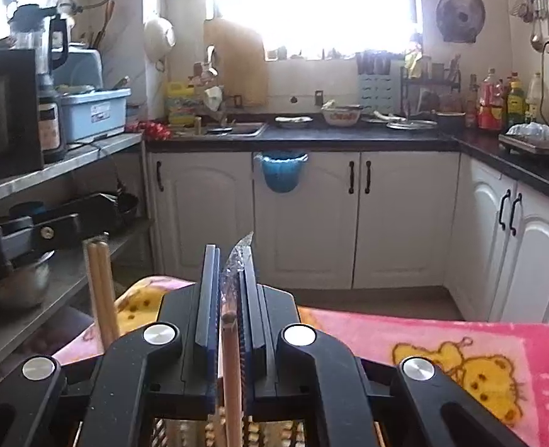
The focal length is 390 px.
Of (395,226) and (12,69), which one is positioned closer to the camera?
(12,69)

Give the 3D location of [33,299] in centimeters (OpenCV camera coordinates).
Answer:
(-60.2, 21.8, 83.9)

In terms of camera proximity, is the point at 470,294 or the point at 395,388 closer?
the point at 395,388

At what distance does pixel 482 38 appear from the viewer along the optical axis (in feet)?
5.438

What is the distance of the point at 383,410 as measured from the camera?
74 mm

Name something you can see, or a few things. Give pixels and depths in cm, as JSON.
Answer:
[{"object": "pink cartoon-bear blanket", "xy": [501, 372], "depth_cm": 47.5}]

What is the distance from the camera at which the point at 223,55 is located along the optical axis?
5.956 feet

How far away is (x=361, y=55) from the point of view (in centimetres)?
179.9

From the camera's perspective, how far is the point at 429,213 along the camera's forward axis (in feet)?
4.843

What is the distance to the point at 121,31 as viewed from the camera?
5.038ft

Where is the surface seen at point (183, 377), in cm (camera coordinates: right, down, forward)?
(-1.8, 3.3, 7.6)

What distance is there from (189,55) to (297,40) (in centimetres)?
57.7

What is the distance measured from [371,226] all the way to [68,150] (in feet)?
3.731

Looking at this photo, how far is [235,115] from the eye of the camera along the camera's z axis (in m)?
1.909

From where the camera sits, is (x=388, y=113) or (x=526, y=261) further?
(x=388, y=113)

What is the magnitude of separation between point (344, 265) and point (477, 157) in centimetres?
68.6

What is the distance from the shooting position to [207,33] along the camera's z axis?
1785 mm

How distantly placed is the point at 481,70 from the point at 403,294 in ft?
3.920
